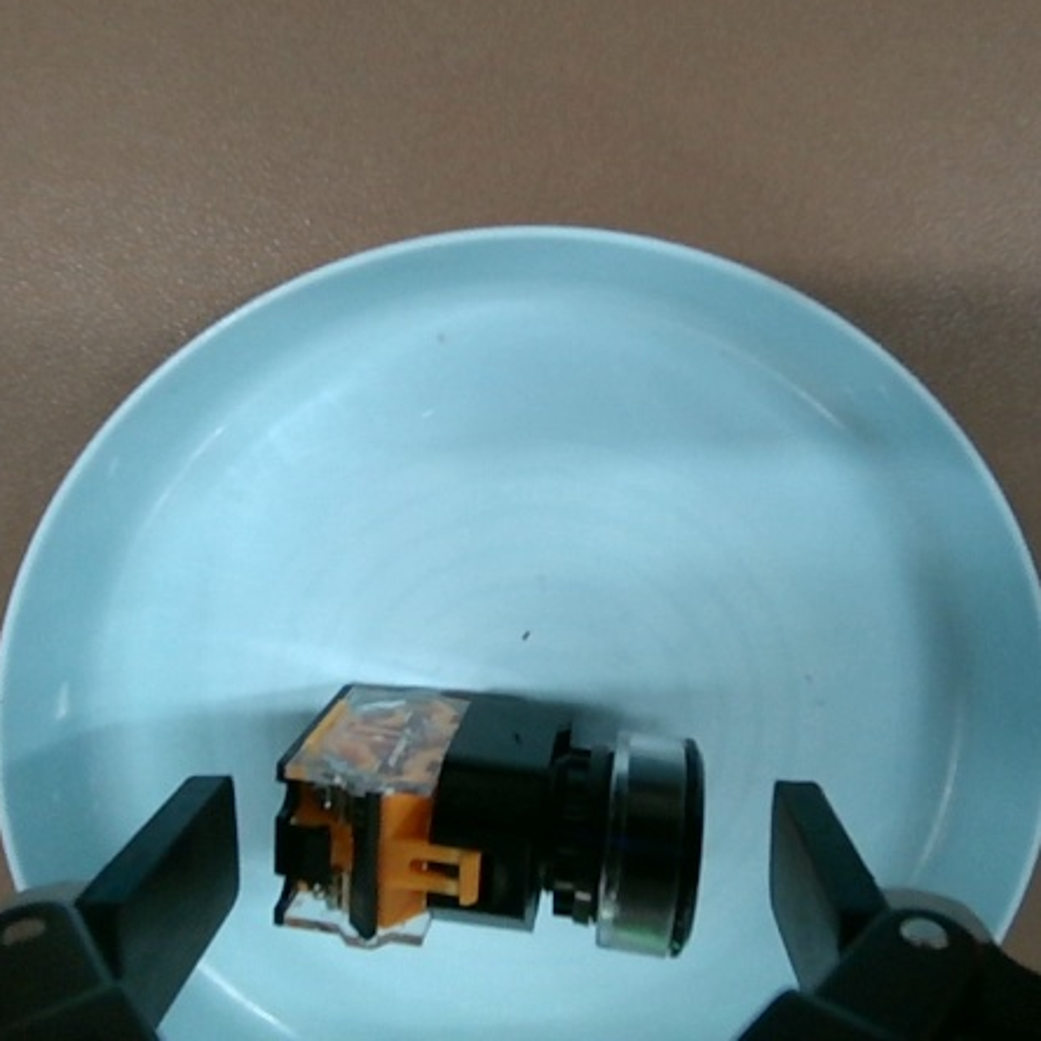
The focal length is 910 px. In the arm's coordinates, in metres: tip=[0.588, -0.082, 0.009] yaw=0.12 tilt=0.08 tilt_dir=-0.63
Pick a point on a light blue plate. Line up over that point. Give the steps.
Light blue plate: at (505, 456)
Going straight down, the gripper lands at: (503, 832)
Offset right in the picture ≈ 0.002 m
Offset up in the picture ≈ 0.067 m
Picture right, in the arm's axes = (cos(yaw), sin(yaw)) = (cos(0.12), sin(0.12)) = (0.993, 0.120)
Picture up, in the arm's axes = (-sin(yaw), cos(yaw)) = (-0.120, 0.993)
Move = offset right · picture right + offset up · picture up = 0.002 · (0.993, 0.120) + 0.067 · (-0.120, 0.993) = (-0.006, 0.067) m
Goal = tip + move = (0.588, -0.082) + (-0.006, 0.067) = (0.582, -0.015) m
Distance to move = √((-0.006)² + 0.067²) = 0.067 m
Lined up before the move (within 0.02 m)? 0.067 ≥ 0.02, so no
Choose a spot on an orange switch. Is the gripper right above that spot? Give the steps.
Orange switch: at (481, 821)
Going straight down, the gripper lands at: (503, 832)
Offset right in the picture ≈ -0.002 m
Offset up in the picture ≈ 0.014 m
Picture right, in the arm's axes = (cos(yaw), sin(yaw)) = (cos(0.12), sin(0.12)) = (0.993, 0.120)
Picture up, in the arm's axes = (-sin(yaw), cos(yaw)) = (-0.120, 0.993)
Move = offset right · picture right + offset up · picture up = -0.002 · (0.993, 0.120) + 0.014 · (-0.120, 0.993) = (-0.004, 0.014) m
Goal = tip + move = (0.588, -0.082) + (-0.004, 0.014) = (0.584, -0.068) m
Distance to move = √((-0.004)² + 0.014²) = 0.015 m
Lined up (within 0.02 m)? 0.015 < 0.02, so yes
